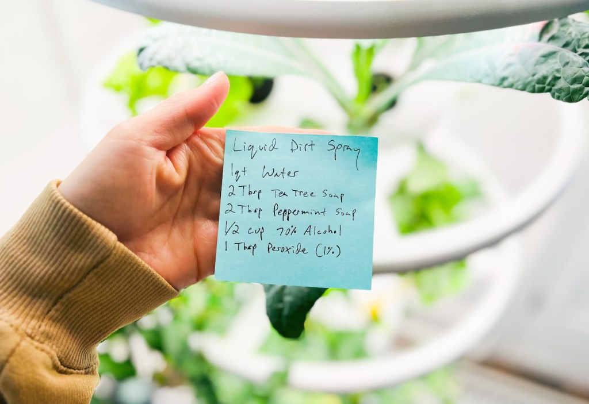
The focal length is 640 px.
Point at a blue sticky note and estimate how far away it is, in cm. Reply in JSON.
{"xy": [297, 210], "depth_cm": 32.9}
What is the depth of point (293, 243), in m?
0.330
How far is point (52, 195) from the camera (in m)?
0.319
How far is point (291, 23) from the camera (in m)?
0.280
